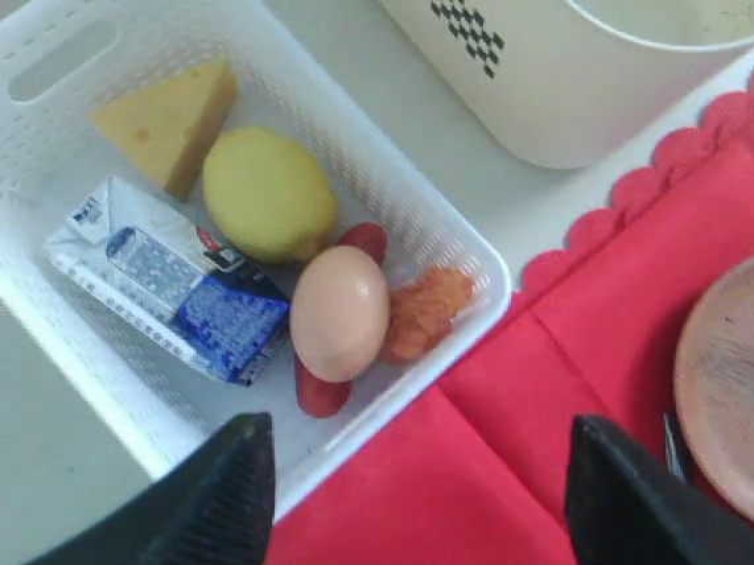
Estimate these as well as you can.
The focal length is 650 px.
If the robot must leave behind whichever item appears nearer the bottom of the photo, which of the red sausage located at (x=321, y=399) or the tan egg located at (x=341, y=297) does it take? The tan egg
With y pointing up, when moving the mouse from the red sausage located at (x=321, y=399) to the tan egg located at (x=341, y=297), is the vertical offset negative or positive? Positive
